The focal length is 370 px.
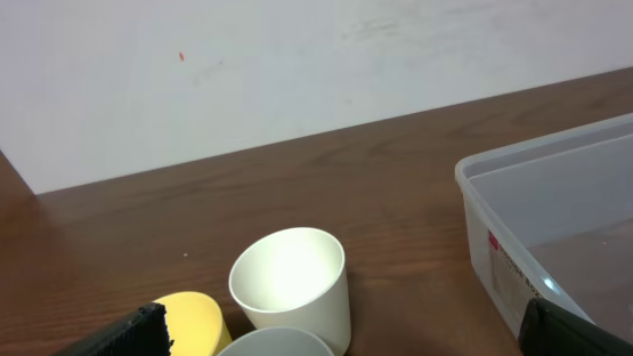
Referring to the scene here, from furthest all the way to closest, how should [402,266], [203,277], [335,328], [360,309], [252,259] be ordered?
[203,277]
[402,266]
[360,309]
[252,259]
[335,328]

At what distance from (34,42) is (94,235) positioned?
0.292 metres

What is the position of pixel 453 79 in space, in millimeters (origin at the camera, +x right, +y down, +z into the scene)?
(210, -151, 559)

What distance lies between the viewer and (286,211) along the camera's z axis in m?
0.452

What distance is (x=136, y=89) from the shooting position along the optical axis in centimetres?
58.3

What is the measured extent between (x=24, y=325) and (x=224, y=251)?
0.690ft

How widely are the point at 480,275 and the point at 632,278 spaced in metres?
0.109

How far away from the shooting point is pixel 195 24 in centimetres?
53.2

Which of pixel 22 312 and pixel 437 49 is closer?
pixel 22 312

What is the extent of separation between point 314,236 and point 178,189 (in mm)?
369

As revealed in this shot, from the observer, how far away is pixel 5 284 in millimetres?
462

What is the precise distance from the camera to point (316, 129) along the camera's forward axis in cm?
60.6

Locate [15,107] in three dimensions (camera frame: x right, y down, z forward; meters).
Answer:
(-0.470, -0.109, 0.603)

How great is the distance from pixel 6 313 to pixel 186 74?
14.47 inches

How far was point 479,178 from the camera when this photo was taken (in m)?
0.283

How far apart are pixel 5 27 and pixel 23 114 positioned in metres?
0.130

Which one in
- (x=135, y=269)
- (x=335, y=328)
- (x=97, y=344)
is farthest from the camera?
(x=135, y=269)

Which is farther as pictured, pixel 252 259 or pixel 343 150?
pixel 343 150

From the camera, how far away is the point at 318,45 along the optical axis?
53.8cm

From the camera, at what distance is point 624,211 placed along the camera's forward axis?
0.310 meters

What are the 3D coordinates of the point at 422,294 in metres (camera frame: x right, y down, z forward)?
(0.088, 0.097, 0.300)

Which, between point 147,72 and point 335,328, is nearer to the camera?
point 335,328

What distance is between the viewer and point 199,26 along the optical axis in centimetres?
53.4
